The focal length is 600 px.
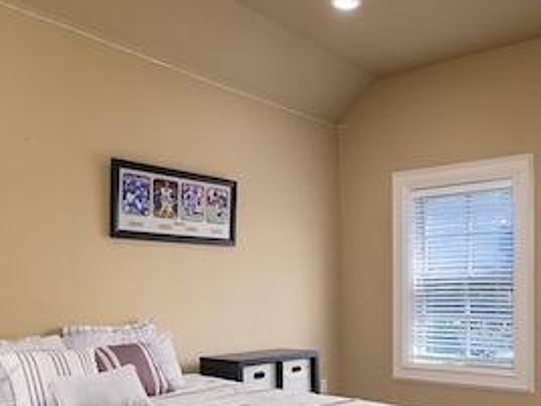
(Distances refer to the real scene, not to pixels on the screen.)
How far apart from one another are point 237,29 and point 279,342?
7.74ft

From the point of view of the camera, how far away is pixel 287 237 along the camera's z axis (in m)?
4.99

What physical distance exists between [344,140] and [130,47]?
216cm

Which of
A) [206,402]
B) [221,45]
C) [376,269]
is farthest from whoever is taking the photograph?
[376,269]

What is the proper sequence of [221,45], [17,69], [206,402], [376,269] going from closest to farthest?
[206,402]
[17,69]
[221,45]
[376,269]

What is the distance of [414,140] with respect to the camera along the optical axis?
500cm

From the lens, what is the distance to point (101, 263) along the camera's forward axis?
3.81 m

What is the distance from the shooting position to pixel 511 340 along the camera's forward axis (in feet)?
13.9

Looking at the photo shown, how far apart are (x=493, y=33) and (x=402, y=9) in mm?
767

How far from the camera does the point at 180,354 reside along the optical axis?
4162 millimetres

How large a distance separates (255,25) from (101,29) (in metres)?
1.00

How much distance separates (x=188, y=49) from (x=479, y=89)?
7.17 feet

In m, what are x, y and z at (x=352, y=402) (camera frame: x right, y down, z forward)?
(0.41, 0.99, 2.83)

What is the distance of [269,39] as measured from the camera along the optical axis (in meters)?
4.47

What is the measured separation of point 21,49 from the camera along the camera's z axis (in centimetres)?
360

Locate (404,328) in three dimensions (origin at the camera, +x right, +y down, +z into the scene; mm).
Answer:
(1147, 1066, 4879)

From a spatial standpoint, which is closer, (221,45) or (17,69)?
(17,69)

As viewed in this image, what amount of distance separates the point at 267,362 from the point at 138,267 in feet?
3.52

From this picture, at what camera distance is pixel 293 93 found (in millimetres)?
5013

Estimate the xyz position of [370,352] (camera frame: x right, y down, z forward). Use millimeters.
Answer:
(892, 1326, 5092)

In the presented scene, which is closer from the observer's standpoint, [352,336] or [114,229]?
[114,229]

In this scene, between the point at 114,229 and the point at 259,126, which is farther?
the point at 259,126

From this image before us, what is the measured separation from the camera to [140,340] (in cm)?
354
